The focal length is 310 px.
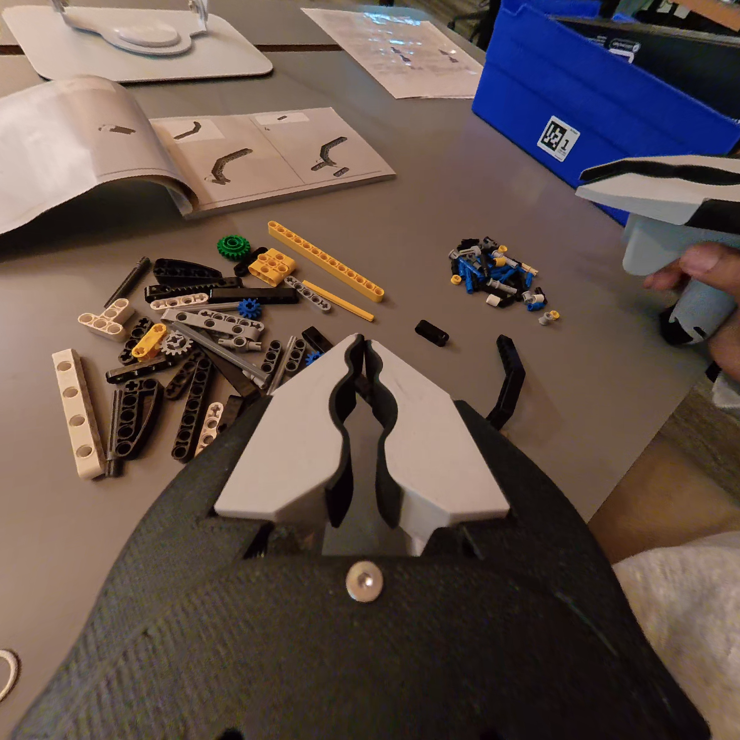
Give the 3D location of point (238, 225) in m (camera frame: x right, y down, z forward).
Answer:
(-0.100, -0.110, 0.236)

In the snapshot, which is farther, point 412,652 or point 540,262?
point 540,262

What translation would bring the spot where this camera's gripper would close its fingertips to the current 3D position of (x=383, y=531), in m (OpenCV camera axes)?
(0.007, 0.094, 0.001)

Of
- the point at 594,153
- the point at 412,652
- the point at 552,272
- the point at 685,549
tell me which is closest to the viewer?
the point at 412,652

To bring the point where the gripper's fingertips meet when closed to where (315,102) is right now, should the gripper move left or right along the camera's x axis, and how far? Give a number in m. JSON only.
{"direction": "left", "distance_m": 0.062}

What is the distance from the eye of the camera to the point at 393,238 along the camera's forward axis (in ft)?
0.863

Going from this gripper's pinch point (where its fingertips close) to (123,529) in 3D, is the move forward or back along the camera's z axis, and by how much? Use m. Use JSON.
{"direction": "back", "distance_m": 0.018}

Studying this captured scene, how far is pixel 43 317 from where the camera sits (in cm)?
17.3

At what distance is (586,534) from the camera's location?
0.061 m

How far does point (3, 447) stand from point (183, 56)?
42.6cm

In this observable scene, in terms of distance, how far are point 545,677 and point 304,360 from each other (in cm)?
16.7

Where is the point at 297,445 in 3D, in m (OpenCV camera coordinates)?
(-0.018, 0.019, 0.079)

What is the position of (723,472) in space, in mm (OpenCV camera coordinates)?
(1272, 369, 1118)

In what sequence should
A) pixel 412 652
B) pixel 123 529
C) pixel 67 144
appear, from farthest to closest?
pixel 67 144 → pixel 123 529 → pixel 412 652

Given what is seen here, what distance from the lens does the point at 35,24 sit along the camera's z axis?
0.310m

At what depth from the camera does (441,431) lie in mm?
84

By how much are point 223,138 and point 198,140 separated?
0.021m

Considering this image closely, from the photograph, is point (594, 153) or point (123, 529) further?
point (594, 153)

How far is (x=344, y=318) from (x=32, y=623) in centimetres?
19.5

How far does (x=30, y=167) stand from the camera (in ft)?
0.635

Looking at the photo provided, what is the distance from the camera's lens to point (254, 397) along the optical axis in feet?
0.554

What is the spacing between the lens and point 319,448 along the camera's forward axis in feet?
0.258

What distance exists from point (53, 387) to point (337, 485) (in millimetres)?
175

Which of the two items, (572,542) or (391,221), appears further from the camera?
(391,221)

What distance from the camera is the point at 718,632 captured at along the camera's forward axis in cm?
13.4

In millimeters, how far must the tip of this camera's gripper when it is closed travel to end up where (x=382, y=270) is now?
110

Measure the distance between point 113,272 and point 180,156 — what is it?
0.418 feet
